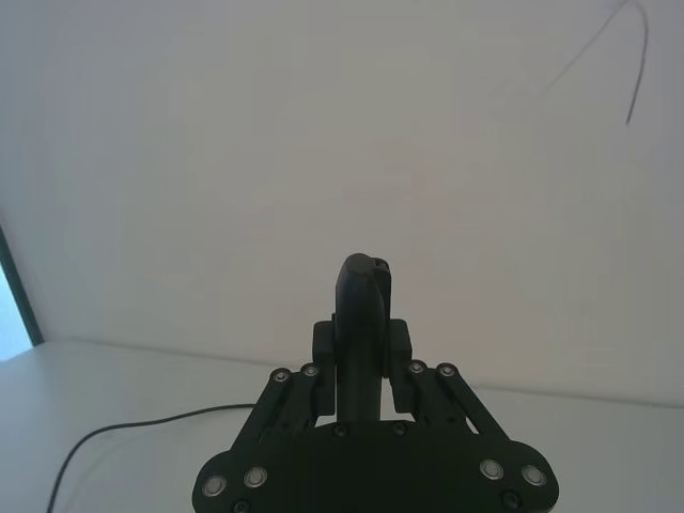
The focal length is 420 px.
What's the depth to the surface at (74, 78)? 615 millimeters
What's the depth to the surface at (605, 337)? 475 millimeters
What's the depth to the surface at (354, 284)? 153 millimeters
What's the depth to the surface at (108, 62)? 585 millimeters
What's the depth to the surface at (296, 364)? 657 millimeters
What's the depth to the surface at (308, 292)? 599 millimeters
Where along the depth axis is the surface at (327, 88), counting from the camera? 492 millimeters
